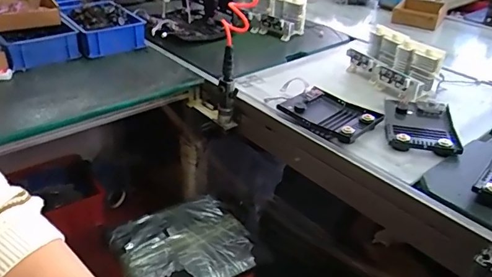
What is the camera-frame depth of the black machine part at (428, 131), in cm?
100.2
